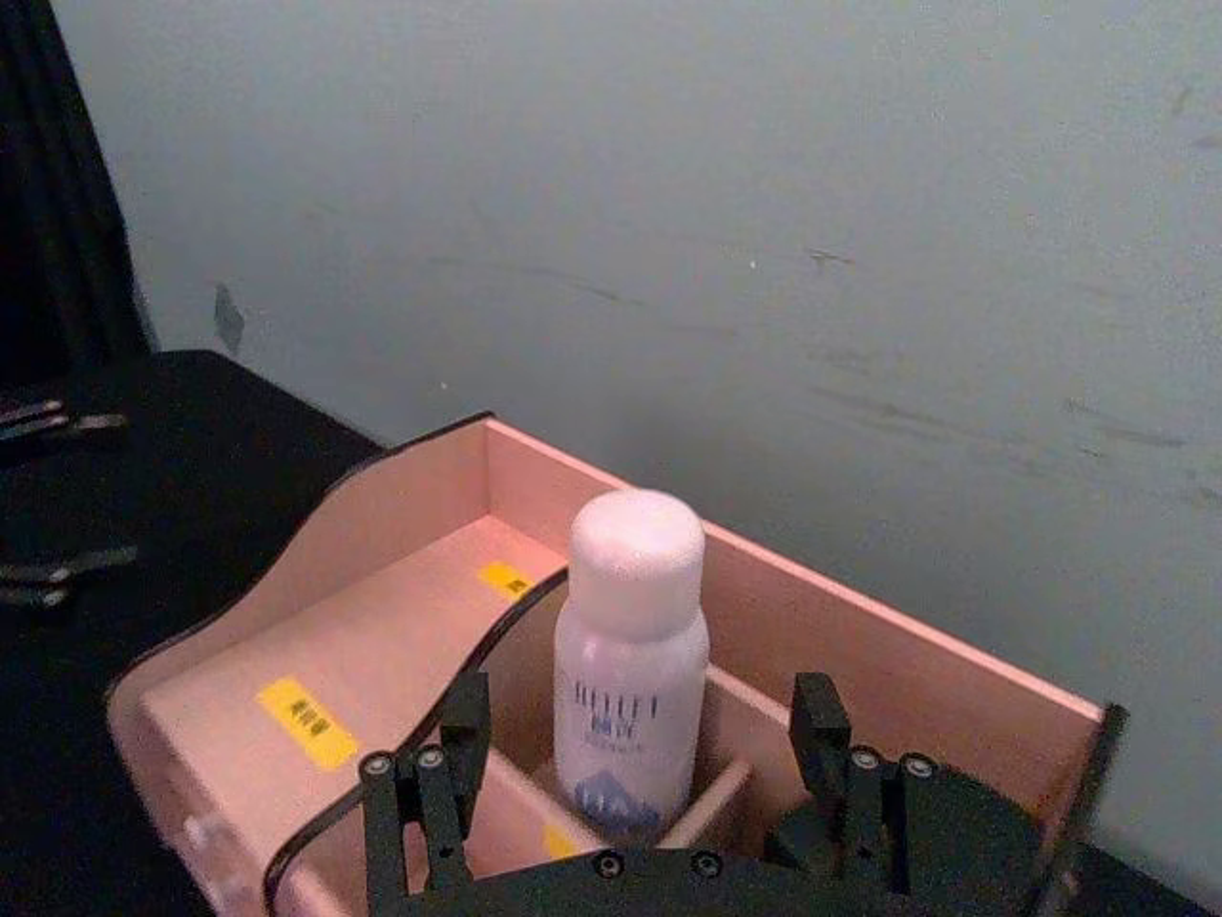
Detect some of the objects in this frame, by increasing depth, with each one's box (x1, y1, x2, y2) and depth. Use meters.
- white bottle: [554, 491, 708, 842], 0.192 m
- black curtain: [0, 0, 149, 386], 0.808 m

